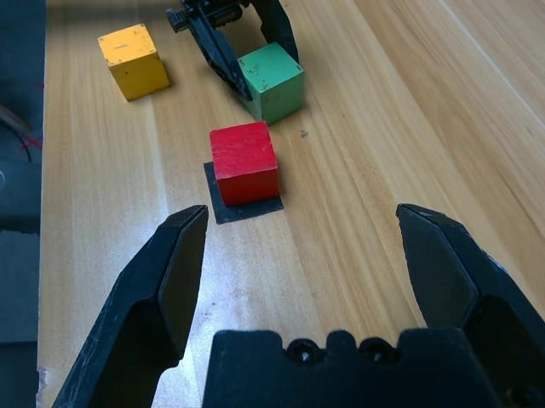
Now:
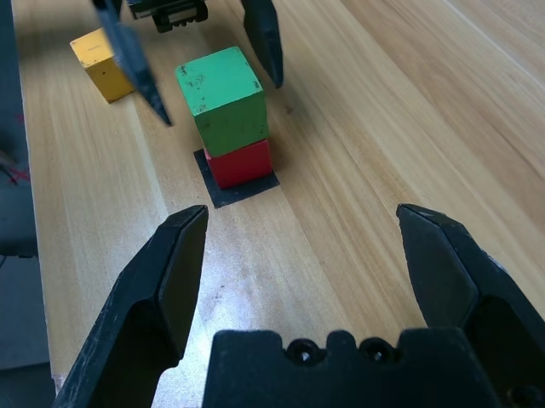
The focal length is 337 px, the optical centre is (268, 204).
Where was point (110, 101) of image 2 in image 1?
[129, 100]
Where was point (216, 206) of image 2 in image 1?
[218, 222]
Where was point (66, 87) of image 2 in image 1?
[88, 79]
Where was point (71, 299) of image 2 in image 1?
[66, 295]
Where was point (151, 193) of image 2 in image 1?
[156, 199]
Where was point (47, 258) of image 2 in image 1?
[47, 250]
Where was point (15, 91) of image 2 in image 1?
[38, 59]
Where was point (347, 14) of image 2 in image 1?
[375, 43]
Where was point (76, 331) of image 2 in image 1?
[66, 327]
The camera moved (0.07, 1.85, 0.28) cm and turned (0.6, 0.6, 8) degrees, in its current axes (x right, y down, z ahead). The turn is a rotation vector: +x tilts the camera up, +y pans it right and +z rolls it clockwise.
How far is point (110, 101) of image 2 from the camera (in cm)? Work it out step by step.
In image 1: (129, 100)
Lens distortion: small
Without the rotation = (129, 100) rotated by (-0.6, -0.6, -8) degrees = (112, 124)
Shift in y = 124 - 101 = 23 px
Pixels from centre = 124 - 204 = -80 px
Depth = (focal length * move down - pixels from centre * move ahead) / shift = (337 * 1.85 - (-80) * 0.28) / 23 = (623.45 - (-22.4)) / 23 = 645.85 / 23 = 28.1 cm
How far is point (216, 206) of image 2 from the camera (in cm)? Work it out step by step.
In image 1: (218, 222)
Lens distortion: small
Without the rotation = (218, 222) rotated by (-0.6, -0.6, -8) degrees = (218, 233)
Shift in y = 233 - 206 = 27 px
Pixels from centre = 233 - 204 = 29 px
Depth = (focal length * move down - pixels from centre * move ahead) / shift = (337 * 1.85 - 29 * 0.28) / 27 = (623.45 - 8.12) / 27 = 615.33 / 27 = 22.8 cm
